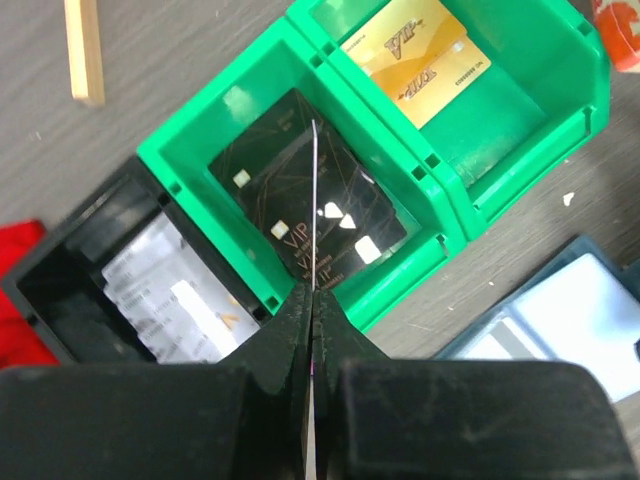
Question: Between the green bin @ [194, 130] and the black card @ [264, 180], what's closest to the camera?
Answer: The green bin.

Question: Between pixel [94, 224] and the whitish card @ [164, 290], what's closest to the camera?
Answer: Pixel [94, 224].

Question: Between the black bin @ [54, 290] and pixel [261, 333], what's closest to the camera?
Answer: Pixel [261, 333].

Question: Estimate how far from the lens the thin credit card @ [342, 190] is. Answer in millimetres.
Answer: ~312mm.

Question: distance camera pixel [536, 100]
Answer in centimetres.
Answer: ~30.9cm.

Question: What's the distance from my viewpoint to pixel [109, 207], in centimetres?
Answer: ~27.2cm.

